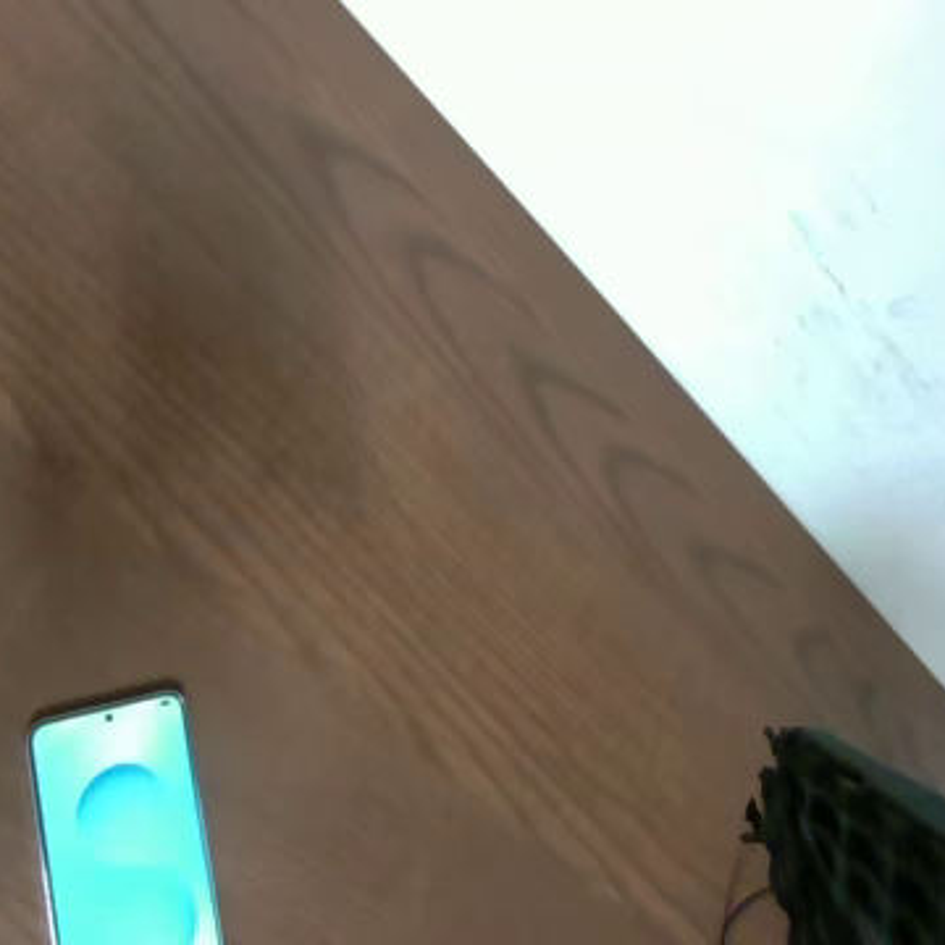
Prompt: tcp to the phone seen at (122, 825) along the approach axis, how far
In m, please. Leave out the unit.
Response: 0.190

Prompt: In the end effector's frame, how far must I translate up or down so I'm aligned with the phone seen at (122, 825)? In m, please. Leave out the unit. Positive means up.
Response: -0.224

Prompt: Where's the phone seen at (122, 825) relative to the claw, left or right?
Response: left

